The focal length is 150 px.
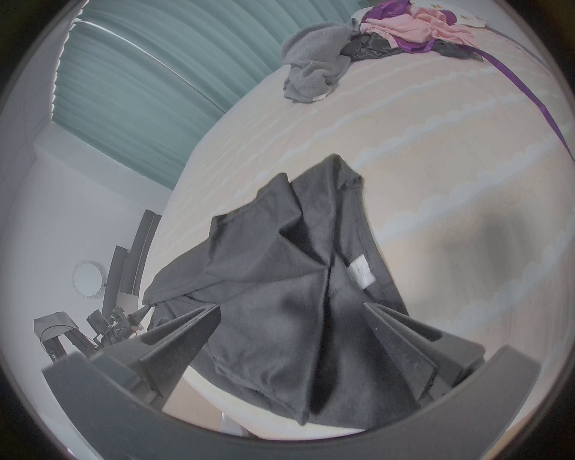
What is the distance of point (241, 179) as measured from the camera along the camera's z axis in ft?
0.881

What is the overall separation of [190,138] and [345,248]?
6.769ft

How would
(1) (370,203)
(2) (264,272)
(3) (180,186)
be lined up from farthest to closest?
(3) (180,186), (2) (264,272), (1) (370,203)

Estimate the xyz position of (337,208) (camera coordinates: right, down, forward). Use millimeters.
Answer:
(40, -18, 122)

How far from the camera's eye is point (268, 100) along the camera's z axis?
0.413 meters

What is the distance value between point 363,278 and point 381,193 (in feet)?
0.229

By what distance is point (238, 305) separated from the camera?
0.502ft

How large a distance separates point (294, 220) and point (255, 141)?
0.854ft

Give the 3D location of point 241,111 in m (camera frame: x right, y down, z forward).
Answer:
(-0.211, -0.545, 0.592)

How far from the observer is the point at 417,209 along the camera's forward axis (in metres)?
0.092

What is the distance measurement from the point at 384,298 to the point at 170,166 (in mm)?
2551

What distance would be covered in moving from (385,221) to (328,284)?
0.063m

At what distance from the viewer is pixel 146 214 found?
69.47 inches

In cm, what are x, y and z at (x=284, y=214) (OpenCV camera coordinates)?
(-0.3, -1.5, 15.1)

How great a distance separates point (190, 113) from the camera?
117.9cm

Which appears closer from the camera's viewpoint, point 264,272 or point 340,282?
point 340,282

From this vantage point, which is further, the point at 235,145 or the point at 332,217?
the point at 235,145

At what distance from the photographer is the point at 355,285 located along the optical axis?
0.098 metres

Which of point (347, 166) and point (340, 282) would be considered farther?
point (347, 166)

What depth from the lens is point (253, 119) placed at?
393mm

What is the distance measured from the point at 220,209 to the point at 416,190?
11.19 inches

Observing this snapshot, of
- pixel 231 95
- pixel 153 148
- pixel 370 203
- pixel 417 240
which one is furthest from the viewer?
pixel 153 148

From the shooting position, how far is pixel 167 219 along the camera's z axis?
25.20 inches
